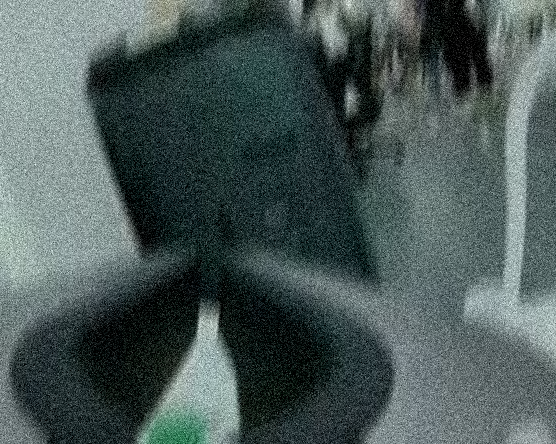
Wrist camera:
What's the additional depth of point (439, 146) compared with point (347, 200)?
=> 1619 mm
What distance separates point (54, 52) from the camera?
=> 458 mm
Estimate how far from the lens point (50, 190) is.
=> 484 mm
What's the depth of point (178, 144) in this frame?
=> 633 mm
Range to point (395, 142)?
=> 2707 mm
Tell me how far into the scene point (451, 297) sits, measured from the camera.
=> 1178 mm
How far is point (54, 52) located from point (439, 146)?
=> 2608 mm
